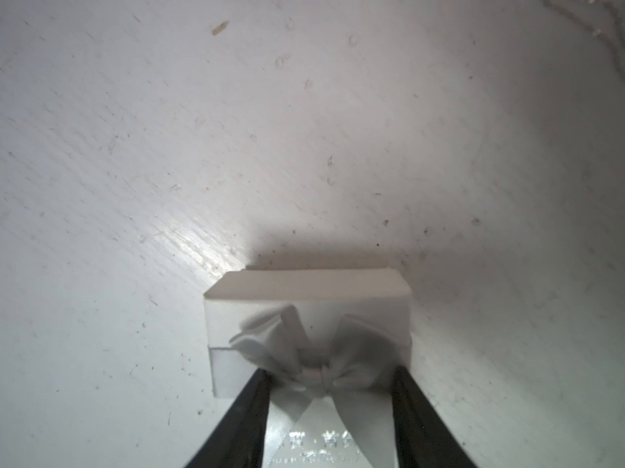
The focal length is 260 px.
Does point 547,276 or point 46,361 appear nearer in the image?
point 547,276

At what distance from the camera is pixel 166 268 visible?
13.2 cm

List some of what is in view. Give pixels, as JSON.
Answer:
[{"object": "white ribbon bow", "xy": [324, 355]}]

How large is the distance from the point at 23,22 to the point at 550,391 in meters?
0.288

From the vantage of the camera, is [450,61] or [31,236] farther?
[31,236]

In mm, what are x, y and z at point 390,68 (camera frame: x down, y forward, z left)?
(-65, 108, -33)

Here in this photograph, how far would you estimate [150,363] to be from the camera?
14.4cm

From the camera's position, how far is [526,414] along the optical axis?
12.8 cm

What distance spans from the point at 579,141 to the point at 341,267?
116 millimetres

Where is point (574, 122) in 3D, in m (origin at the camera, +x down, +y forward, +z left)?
(-0.045, 0.104, -0.113)

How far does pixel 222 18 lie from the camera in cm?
11.1

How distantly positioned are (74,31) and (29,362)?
0.154 meters

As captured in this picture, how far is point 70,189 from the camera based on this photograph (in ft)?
0.427

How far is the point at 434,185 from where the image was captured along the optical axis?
11.4cm

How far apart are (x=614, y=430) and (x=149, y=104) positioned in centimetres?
26.9

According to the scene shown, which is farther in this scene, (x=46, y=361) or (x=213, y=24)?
(x=46, y=361)

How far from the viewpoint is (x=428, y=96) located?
0.355 ft

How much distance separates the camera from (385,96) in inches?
4.32
